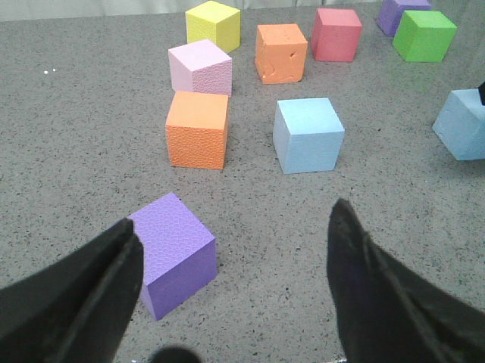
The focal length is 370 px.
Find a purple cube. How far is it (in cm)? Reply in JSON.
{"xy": [179, 245], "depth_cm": 27.5}
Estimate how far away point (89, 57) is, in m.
0.570
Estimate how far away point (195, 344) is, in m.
0.282
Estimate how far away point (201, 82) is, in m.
0.463
